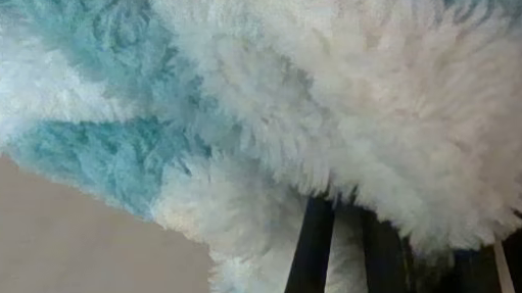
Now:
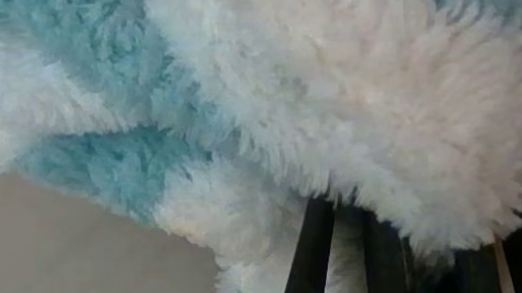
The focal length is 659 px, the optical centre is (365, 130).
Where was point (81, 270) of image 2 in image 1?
out of view
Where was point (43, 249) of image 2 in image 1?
out of view
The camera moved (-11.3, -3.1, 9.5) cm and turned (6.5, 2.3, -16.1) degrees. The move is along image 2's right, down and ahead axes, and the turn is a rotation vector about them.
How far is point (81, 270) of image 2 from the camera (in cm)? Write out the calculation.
Same point in image 1: out of view, so can't triangulate
Depth by eye ≈ 14.1 cm
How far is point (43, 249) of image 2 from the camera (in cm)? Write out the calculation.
Same point in image 1: out of view, so can't triangulate
Depth by eye ≈ 14.1 cm
